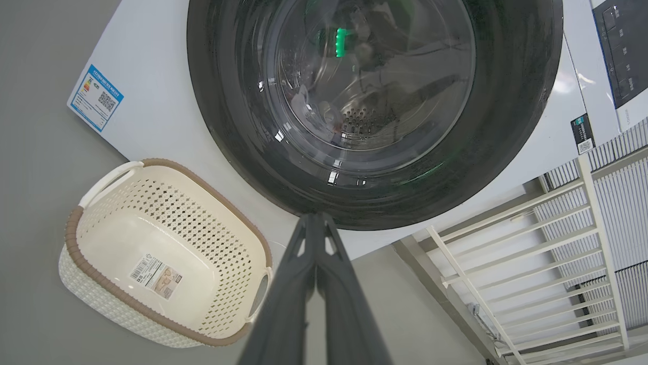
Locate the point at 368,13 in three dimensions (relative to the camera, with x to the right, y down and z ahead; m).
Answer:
(0.061, -0.231, 0.345)

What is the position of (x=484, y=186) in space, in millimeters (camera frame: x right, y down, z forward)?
(241, 6, 388)

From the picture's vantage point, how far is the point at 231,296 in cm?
47.7

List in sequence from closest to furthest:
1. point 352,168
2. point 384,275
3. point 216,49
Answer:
point 216,49
point 352,168
point 384,275

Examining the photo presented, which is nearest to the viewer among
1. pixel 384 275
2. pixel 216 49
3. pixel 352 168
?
pixel 216 49

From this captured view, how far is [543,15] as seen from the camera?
0.267 meters

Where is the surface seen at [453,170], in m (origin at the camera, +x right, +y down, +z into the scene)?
(0.191, -0.018, 0.384)

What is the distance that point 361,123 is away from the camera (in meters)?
0.428

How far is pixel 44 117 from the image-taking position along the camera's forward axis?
422 mm

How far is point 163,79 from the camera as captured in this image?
1.284ft

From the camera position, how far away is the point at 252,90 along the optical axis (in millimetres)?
378

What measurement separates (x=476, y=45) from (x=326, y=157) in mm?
264

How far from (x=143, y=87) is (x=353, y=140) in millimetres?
352

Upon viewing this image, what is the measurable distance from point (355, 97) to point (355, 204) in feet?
0.576

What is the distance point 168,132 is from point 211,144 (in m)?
0.079

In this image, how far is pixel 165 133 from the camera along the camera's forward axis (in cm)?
44.5

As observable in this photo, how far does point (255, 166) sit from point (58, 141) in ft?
1.159

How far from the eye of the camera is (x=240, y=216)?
0.498 metres

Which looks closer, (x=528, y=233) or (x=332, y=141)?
(x=332, y=141)

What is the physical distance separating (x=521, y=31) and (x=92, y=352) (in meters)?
0.674

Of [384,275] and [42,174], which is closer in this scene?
[42,174]

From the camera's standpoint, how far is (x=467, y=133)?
0.362 m
